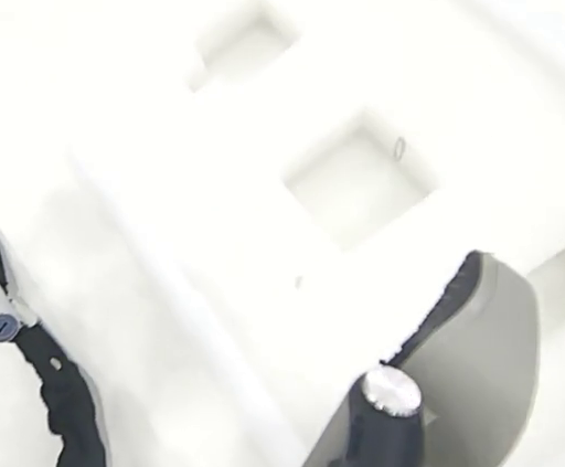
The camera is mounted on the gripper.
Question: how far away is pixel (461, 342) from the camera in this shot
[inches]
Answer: About 4 inches.

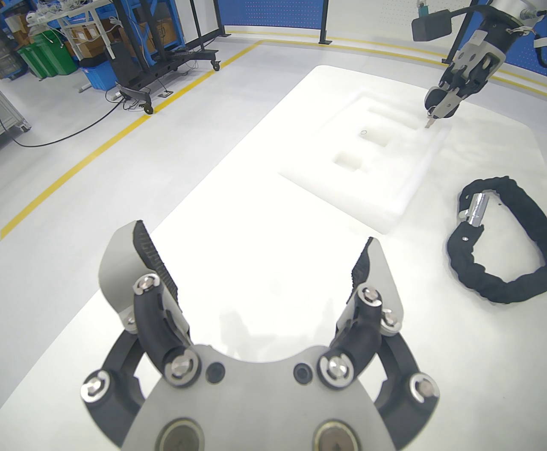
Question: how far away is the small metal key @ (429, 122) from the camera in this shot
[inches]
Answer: About 14 inches.

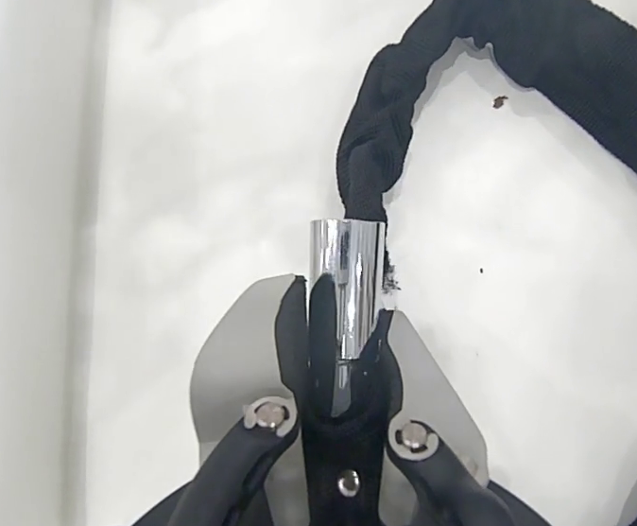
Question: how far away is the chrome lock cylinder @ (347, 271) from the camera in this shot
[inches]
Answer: About 5 inches.

